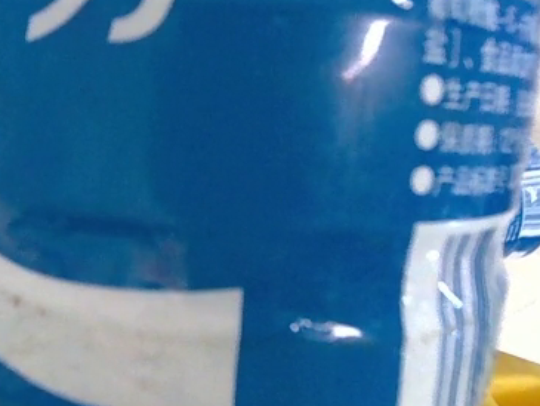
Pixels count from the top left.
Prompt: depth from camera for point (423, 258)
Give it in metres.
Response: 0.057 m

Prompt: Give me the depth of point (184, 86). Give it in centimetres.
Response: 4.8 cm

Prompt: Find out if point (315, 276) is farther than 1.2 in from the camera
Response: Yes

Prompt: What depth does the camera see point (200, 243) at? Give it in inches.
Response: 2.0 in

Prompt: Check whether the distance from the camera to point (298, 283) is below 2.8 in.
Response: Yes

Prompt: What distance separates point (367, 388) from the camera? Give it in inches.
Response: 2.1 in

